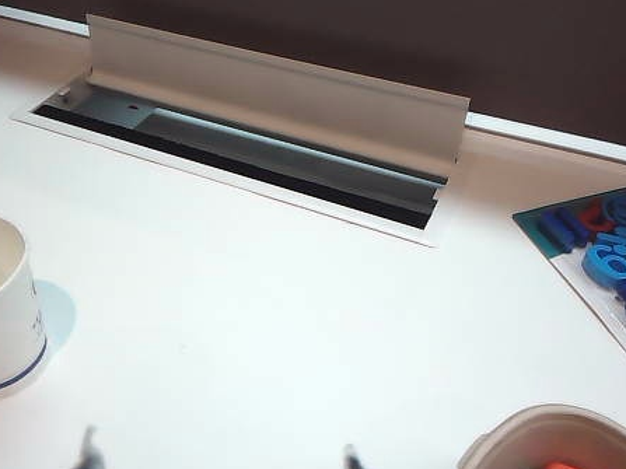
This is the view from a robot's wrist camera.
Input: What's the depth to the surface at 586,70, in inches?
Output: 18.7
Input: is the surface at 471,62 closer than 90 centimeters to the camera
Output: Yes.
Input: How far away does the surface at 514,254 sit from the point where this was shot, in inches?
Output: 17.6
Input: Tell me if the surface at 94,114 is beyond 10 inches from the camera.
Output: Yes.
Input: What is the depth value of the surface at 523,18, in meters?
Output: 0.467
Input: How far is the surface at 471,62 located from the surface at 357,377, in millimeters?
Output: 274
